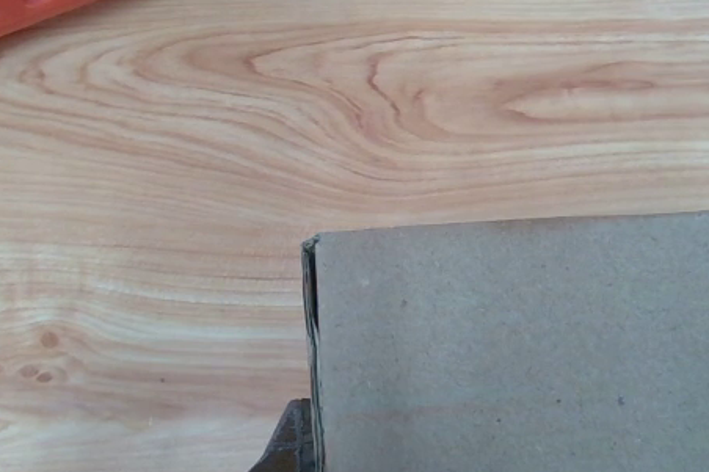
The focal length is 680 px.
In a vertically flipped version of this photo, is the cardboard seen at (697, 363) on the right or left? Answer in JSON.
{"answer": "right"}
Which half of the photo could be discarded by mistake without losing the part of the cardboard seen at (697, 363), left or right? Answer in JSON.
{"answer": "left"}
